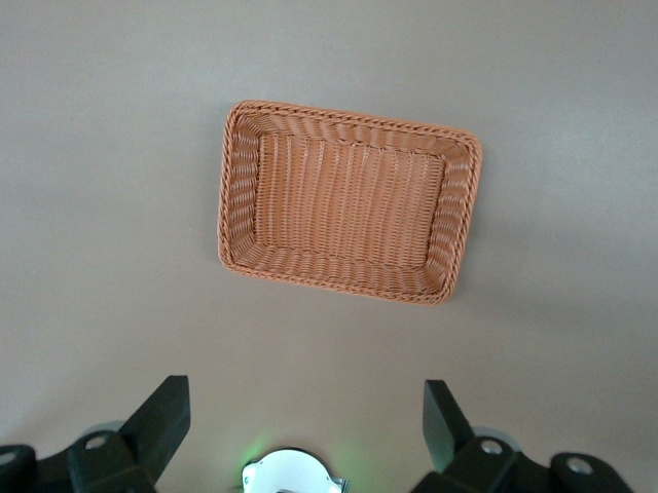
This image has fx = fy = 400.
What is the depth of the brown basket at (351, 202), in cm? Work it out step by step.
Physical span ~ 34.4 cm
Edges: (221, 184), (469, 220)
Span in pixels = sqrt((469 - 221)**2 + (220 - 184)**2) = 251 px
Depth = focal length * physical span / span in pixels = 400 * 34.4 / 251 = 54.8 cm
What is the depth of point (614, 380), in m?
0.633
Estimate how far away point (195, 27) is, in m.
0.565
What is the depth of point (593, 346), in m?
0.623
